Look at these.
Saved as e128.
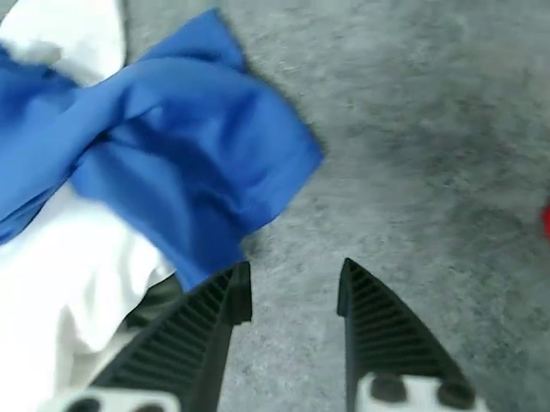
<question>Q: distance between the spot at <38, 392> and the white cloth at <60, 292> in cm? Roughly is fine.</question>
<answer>approx 5 cm</answer>
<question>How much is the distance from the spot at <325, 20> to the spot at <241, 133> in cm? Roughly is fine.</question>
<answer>Somewhere around 8 cm.</answer>
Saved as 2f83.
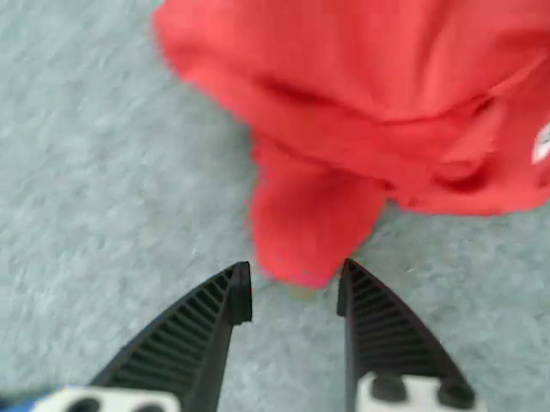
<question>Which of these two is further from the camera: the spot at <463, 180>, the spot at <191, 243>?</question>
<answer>The spot at <191, 243>, I'd say.</answer>
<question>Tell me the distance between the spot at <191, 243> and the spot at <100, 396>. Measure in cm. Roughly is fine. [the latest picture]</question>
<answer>About 16 cm, straight-line.</answer>
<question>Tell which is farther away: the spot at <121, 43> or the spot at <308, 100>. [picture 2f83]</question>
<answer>The more distant is the spot at <121, 43>.</answer>
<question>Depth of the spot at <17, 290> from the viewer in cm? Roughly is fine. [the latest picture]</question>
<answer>I'd say 25 cm.</answer>
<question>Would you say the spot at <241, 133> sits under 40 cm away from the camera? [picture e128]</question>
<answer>yep</answer>
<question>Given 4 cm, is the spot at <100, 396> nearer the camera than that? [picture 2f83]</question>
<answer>nope</answer>
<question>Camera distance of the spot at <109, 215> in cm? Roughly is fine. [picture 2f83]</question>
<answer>That's 24 cm.</answer>
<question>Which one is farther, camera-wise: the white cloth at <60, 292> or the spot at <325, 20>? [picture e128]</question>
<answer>Looks like the spot at <325, 20>.</answer>
